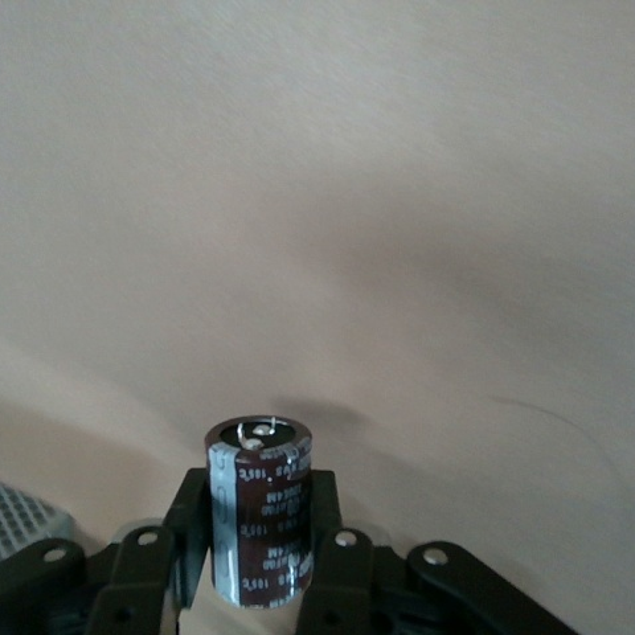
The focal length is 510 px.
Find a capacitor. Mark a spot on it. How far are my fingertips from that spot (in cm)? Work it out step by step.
Where the fingertips would meet: pixel (259, 517), depth ≈ 16.4 cm
Capacitor: pixel (259, 509), depth ≈ 14.0 cm
Ahead = object depth − fingertip depth = 14.0 − 16.4 = -2.4 cm
Right of the fingertips ≈ 0.2 cm
Down from the fingertips ≈ -1.1 cm
Distance = √(ahead² + right² + down²) = √((-2.4)² + 0.2² + (-1.1)²) = 2.6 cm
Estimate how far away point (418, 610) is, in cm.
10.5
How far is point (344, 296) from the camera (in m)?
0.17
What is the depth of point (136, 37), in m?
0.16
